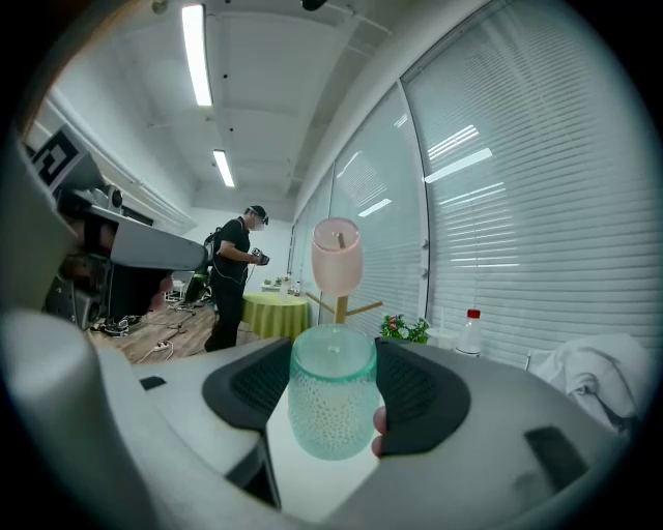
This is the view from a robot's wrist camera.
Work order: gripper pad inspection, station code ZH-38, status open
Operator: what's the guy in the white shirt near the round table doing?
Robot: His shirt is black, not white, and he's standing looking down at something in his hands.
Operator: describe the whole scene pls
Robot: A wrist or hand-held gripper camera looks out over a textured teal cup between two black gripper pads, with a pink cup on a wooden stand behind it. A person in dark clothes and a cap stands further back by a table with a yellow-green cloth. Large windows with white blinds line the right side, and strip lights hang from the ceiling.
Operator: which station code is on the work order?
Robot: ZH-38
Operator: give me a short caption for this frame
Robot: Gripper at a textured teal cup
Operator: Tell me the distance from the viewpoint to the spot at (252, 179). Measure in feet. No need to be exact. Answer in JSON.
Robot: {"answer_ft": 11}
Operator: Please compare the teal cup located at (332, 405) and the pink cup located at (337, 254) and say which is nearer to the camera. Answer in JSON.
Robot: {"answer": "teal cup"}
